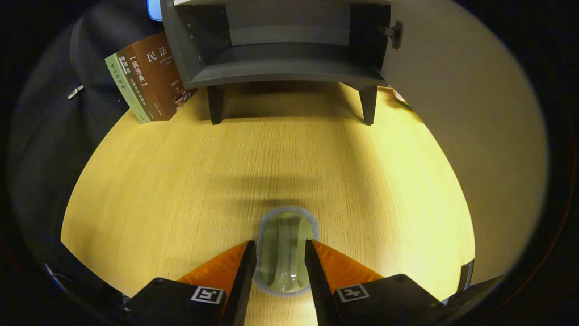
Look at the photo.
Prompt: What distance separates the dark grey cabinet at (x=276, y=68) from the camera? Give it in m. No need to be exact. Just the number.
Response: 0.28

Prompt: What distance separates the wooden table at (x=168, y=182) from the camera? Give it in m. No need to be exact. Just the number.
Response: 0.29

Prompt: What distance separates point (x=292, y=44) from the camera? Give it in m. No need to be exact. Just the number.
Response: 0.44

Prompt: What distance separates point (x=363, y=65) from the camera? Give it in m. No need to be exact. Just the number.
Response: 0.31

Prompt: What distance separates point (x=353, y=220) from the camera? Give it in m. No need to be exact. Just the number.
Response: 0.24

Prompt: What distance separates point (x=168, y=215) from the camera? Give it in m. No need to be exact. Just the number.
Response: 0.25

